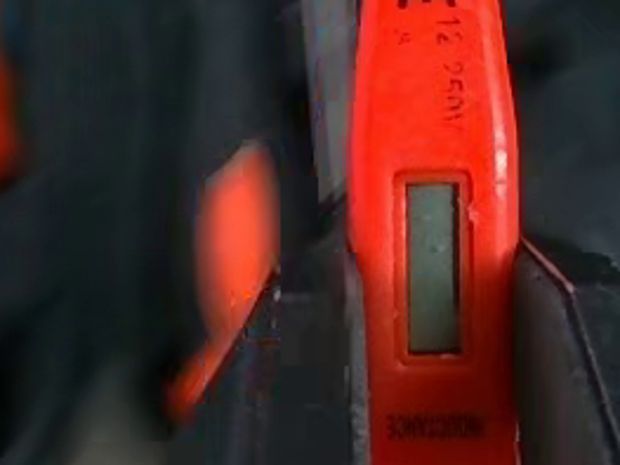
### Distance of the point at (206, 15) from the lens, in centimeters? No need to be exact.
Estimated at 18 cm.

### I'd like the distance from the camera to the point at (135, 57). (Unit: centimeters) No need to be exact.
18 cm from the camera.

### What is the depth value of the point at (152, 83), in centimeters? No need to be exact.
Somewhere near 18 cm.

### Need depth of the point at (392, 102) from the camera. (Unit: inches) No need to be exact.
Its depth is about 4 in.

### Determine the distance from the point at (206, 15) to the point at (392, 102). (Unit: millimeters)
96 mm

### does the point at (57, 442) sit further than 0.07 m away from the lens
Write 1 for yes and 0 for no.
1

